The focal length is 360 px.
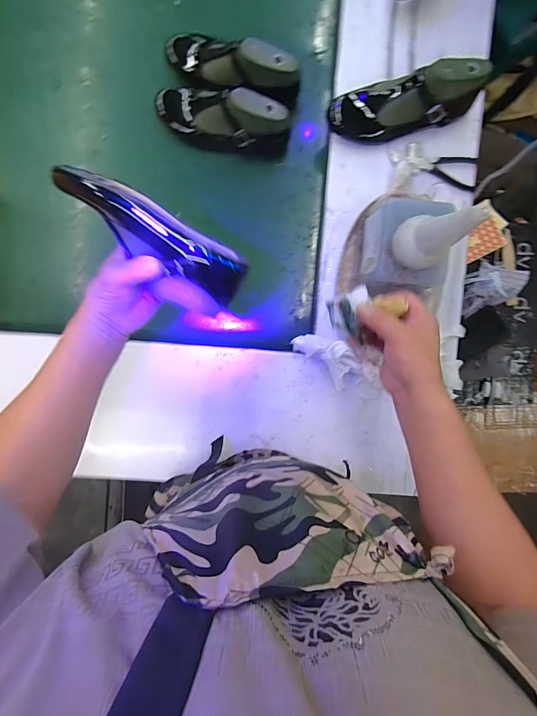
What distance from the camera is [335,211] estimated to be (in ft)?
1.99

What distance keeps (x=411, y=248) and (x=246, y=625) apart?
441 millimetres

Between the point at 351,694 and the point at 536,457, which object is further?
the point at 536,457

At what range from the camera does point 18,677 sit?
16.9 centimetres

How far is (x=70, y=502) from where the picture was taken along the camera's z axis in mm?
1102

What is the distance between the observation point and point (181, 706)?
0.502 feet

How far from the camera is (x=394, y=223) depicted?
0.48m

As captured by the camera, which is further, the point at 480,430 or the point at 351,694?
the point at 480,430

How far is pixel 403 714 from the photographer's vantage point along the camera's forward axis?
0.16m

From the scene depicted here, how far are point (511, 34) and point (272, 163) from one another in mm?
534

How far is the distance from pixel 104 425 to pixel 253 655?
0.53 m

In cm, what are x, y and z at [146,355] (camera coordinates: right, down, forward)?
(-21.2, -0.4, 61.8)

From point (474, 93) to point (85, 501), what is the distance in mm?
1375

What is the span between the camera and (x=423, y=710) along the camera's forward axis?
0.17 m

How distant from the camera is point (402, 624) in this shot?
0.679 feet

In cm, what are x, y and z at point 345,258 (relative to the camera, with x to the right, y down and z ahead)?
(13.1, -16.8, 60.5)

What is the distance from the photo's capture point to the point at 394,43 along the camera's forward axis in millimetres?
599

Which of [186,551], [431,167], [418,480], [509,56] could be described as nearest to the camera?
[186,551]

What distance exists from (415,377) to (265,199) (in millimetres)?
476

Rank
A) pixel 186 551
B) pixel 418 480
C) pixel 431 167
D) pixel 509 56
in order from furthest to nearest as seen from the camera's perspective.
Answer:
pixel 509 56 → pixel 431 167 → pixel 418 480 → pixel 186 551

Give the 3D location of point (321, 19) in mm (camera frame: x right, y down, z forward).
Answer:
(91, -582, 615)

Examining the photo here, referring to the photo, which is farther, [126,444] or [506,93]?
[506,93]

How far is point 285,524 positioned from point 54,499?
26.5cm
